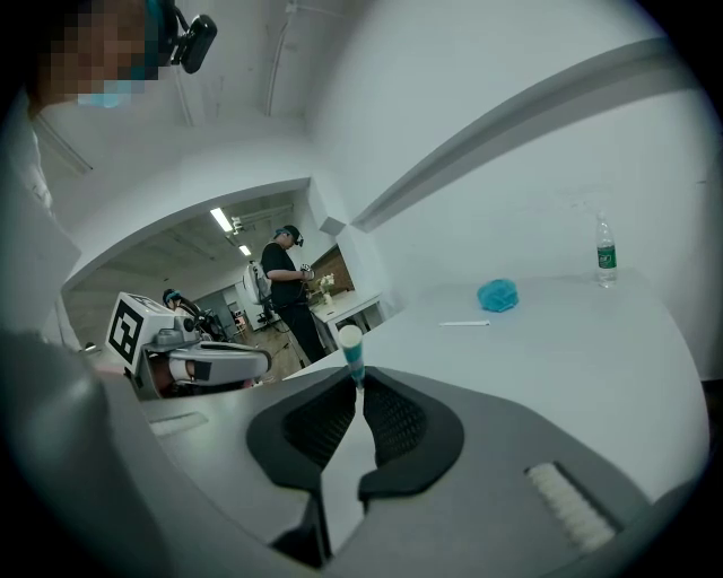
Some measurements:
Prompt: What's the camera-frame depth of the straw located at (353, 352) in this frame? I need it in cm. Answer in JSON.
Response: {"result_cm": 7.0}

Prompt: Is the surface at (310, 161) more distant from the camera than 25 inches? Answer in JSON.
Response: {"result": true}

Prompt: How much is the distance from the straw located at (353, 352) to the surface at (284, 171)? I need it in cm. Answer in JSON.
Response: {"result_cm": 199.0}

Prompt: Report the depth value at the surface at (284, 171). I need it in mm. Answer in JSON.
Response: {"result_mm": 1457}

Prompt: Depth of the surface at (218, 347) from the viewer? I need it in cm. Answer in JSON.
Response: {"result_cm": 17.1}

